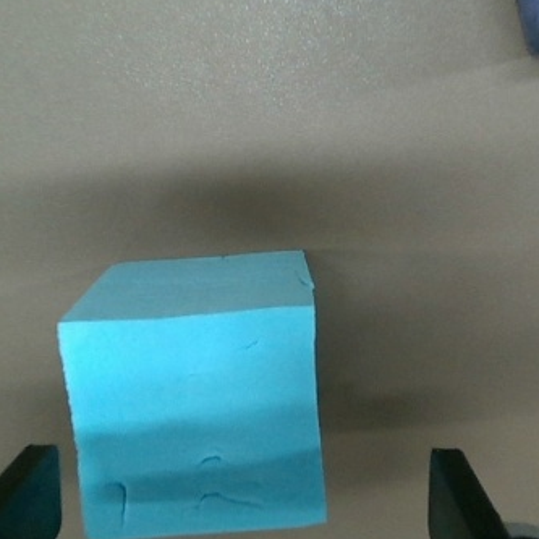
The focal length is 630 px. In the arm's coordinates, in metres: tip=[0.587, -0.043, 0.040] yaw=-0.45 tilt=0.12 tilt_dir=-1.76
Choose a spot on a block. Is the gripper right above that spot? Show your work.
Block: pixel (186, 352)
Where the gripper would land: (247, 462)
Error right in the image ~ -0.012 m
Error up in the image ~ 0.035 m
Image right, in the arm's axes = (cos(yaw), sin(yaw)) = (cos(-0.45), sin(-0.45)) = (0.900, -0.435)
Image up, in the arm's axes = (-sin(yaw), cos(yaw)) = (0.435, 0.900)
Move = error right * image right + error up * image up = -0.012 * (0.900, -0.435) + 0.035 * (0.435, 0.900) = (0.004, 0.037) m
Target = tip + move = (0.587, -0.043) + (0.004, 0.037) = (0.591, -0.006) m
Distance to move = sqrt(0.004**2 + 0.037**2) = 0.037 m
Lined up (within 0.02 m)? 0.037 >= 0.02, so no
